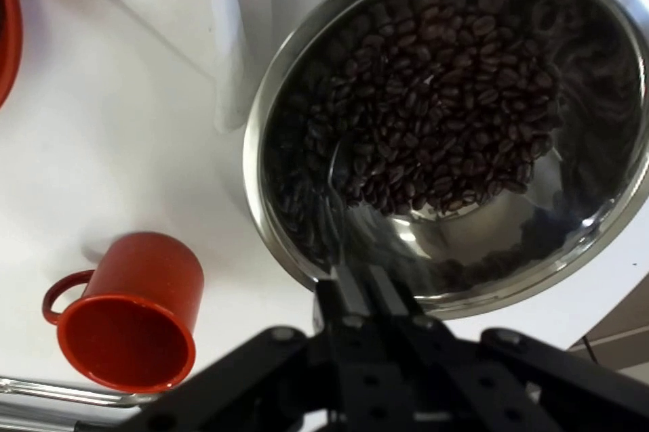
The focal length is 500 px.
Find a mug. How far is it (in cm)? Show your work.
Position in the image: (153, 267)
Opposite edges: (72, 366), (202, 271)
Span in the image = sqrt((202 - 72)**2 + (366 - 271)**2) = 161 px
Physical span ~ 10.9 cm
Depth = focal length * physical span / span in the image = 500 * 10.9 / 161 = 33.9 cm
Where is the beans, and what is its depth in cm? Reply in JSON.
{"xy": [441, 109], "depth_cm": 28.0}
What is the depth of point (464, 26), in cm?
25.5
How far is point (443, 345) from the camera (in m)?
0.119
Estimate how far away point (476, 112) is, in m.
0.278
